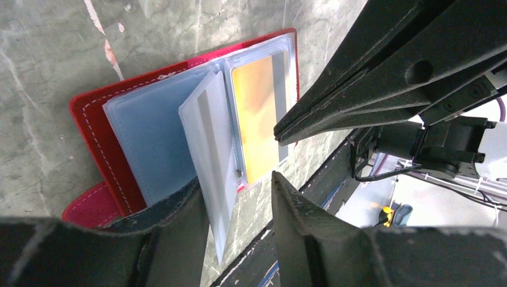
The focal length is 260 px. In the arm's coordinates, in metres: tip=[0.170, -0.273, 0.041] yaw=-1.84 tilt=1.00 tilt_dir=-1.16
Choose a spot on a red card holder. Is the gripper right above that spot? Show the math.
Red card holder: at (85, 106)
Going straight down, the gripper lands at: (229, 170)
Gap right in the picture ≈ -0.065 m
Gap up in the picture ≈ 0.046 m
Picture right, in the arm's axes = (cos(yaw), sin(yaw)) = (cos(-1.84), sin(-1.84)) = (-0.266, -0.964)
Picture up, in the arm's axes = (-sin(yaw), cos(yaw)) = (0.964, -0.266)
Move = gap right × picture right + gap up × picture up = -0.065 × (-0.266, -0.964) + 0.046 × (0.964, -0.266) = (0.062, 0.050) m
New position = tip + move = (0.170, -0.273) + (0.062, 0.050) = (0.232, -0.223) m
Length of the move = √(0.062² + 0.050²) = 0.080 m
Lined up (within 0.02 m)? 0.080 ≥ 0.02, so no
